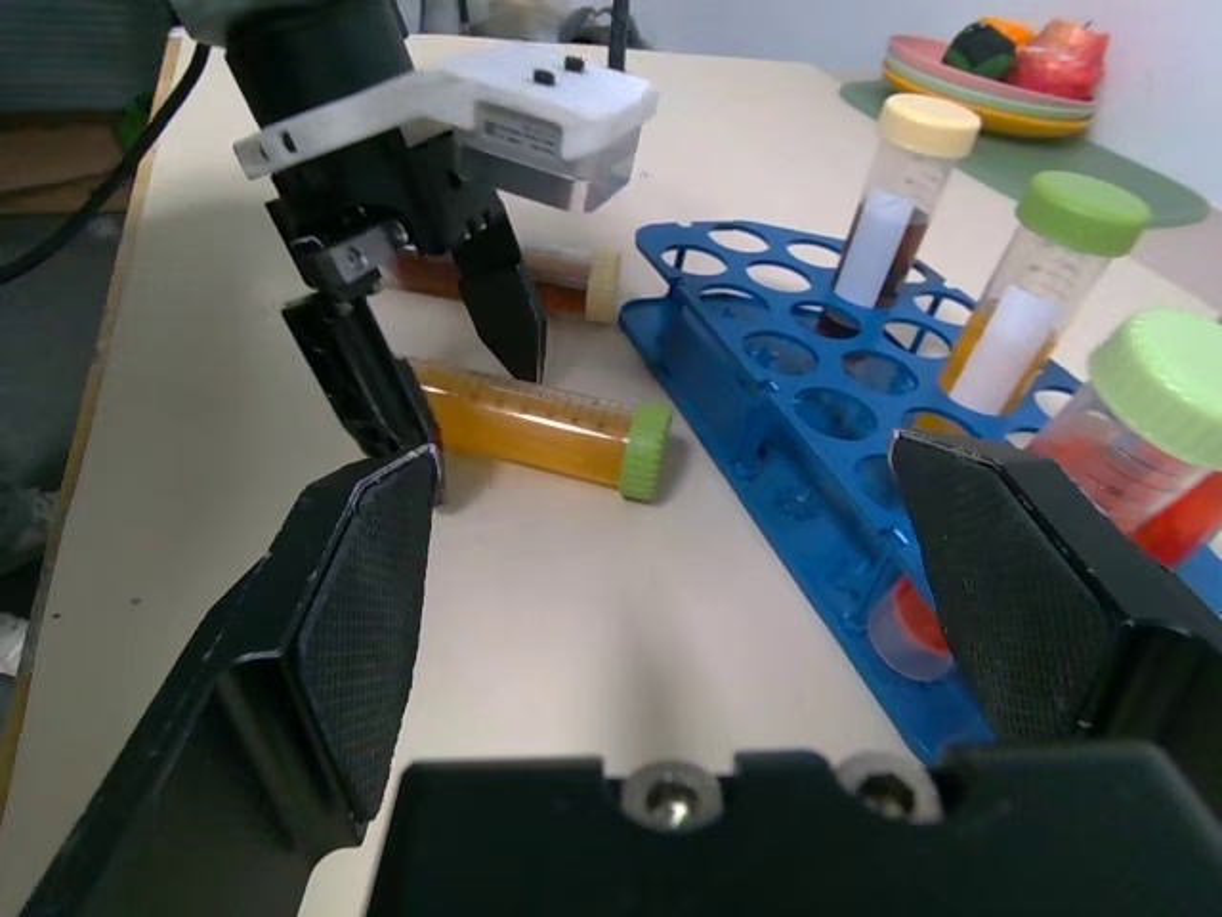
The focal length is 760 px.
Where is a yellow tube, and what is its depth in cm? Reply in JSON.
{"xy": [608, 444], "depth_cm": 25.1}
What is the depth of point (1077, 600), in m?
0.066
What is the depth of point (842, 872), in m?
0.043
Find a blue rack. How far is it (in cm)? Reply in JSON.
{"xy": [795, 409], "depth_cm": 24.5}
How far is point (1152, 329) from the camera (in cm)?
14.9
